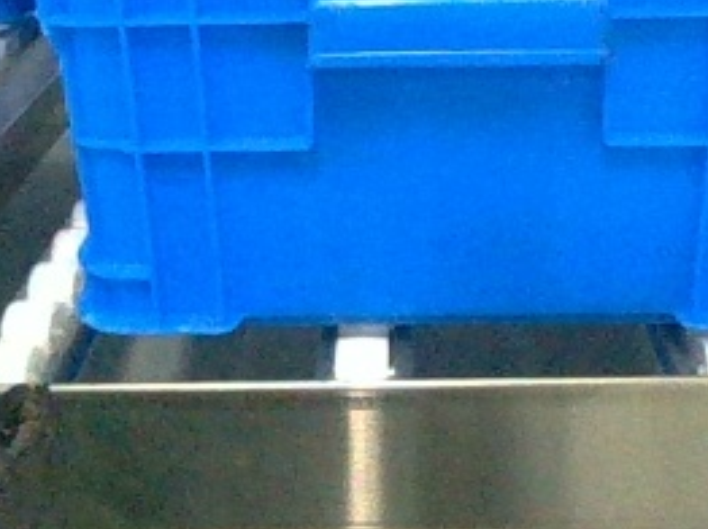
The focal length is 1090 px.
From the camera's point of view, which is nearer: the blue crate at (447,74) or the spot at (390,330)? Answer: The blue crate at (447,74)
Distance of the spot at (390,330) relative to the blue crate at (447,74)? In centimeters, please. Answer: Approximately 12.0 cm
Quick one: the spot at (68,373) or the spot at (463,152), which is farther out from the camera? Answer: The spot at (68,373)
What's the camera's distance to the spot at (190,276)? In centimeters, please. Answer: Approximately 43.0 cm
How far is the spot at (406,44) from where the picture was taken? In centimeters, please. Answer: Approximately 36.5 cm
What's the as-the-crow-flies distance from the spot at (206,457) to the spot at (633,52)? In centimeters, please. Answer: Approximately 20.9 cm
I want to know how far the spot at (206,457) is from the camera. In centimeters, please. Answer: Approximately 39.2 cm
